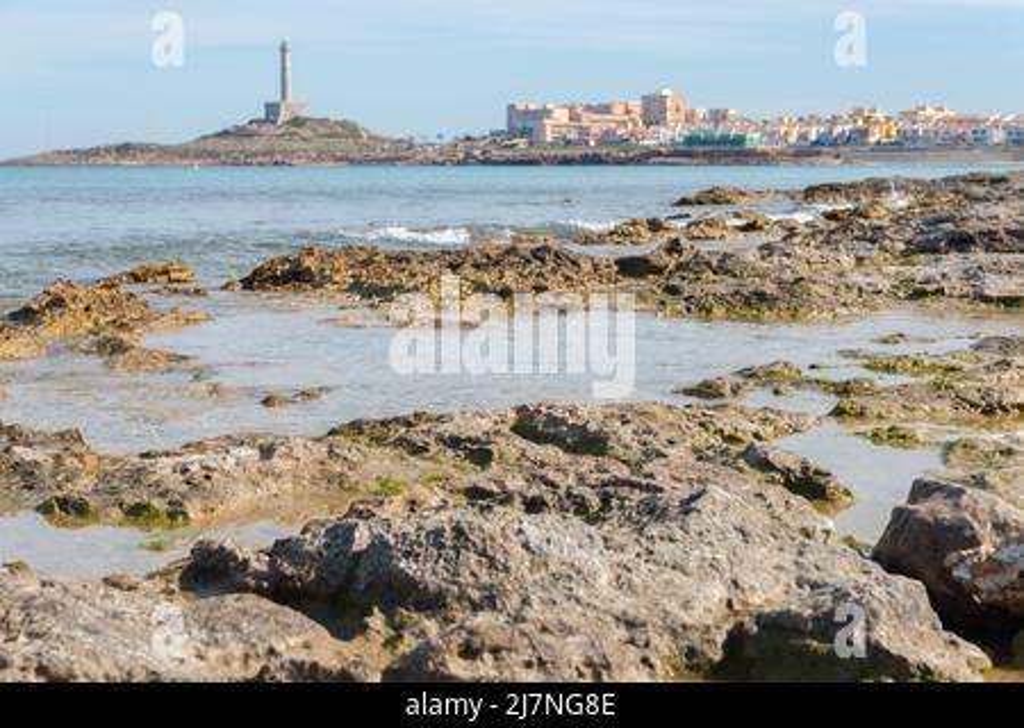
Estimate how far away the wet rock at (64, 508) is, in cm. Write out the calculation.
Edge pixels: (36, 507), (93, 507)
Real size ~ 32.3 cm
Size in pixels = 93 - 36 = 57 px
Focal length ~ 1380 px
Distance = focal length * real size / size in pixels = 1380 * 32.3 / 57 = 782.0 cm
